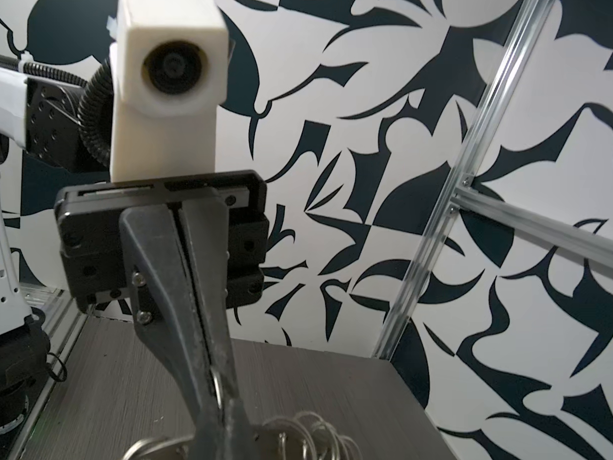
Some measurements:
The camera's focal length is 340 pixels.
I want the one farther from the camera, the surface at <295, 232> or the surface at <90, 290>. surface at <295, 232>
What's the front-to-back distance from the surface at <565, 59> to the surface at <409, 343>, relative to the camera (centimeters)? 19.4
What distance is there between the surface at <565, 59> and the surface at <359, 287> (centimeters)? 54.3
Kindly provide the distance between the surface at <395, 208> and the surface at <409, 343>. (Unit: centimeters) 31.0
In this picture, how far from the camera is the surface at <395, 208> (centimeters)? 83.4
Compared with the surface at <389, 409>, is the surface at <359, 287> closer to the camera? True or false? false
